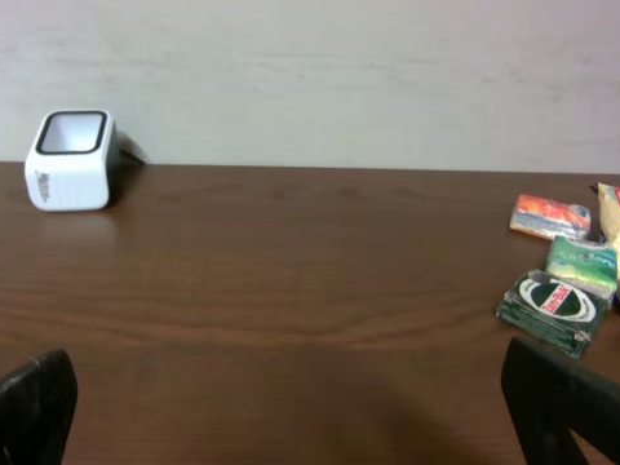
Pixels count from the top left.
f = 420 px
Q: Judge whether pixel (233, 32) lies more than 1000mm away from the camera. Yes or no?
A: no
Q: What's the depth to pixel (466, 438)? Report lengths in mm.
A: around 270mm
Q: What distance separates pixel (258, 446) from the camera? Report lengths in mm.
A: around 253mm
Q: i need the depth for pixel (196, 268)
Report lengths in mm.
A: around 400mm
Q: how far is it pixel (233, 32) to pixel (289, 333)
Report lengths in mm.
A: around 387mm
